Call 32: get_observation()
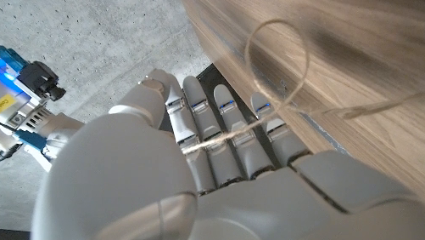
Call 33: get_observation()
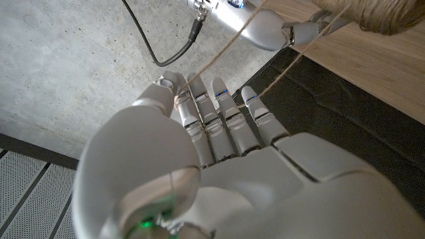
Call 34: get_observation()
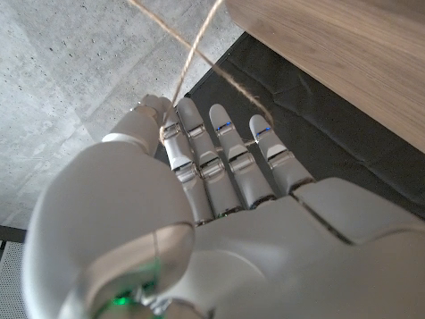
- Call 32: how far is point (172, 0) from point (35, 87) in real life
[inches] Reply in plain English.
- It's about 27.6 inches.
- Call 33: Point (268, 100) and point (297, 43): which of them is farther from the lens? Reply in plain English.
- Point (268, 100) is the more distant one.
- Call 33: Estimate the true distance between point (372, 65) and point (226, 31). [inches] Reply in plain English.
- Roughly 23.6 inches.
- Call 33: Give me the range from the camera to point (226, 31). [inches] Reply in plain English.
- I'd estimate 30.4 inches.
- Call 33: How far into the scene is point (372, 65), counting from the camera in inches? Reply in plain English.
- Depth: 14.6 inches.
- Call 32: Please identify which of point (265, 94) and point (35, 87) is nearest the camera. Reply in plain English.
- Going with point (35, 87).
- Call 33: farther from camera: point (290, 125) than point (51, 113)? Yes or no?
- No.
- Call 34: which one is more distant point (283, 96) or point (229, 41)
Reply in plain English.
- Looks like point (229, 41).
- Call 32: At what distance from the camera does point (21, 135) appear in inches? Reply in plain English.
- Maybe 7.8 inches.
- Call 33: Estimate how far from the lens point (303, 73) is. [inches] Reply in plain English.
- 25.3 inches, roughly.
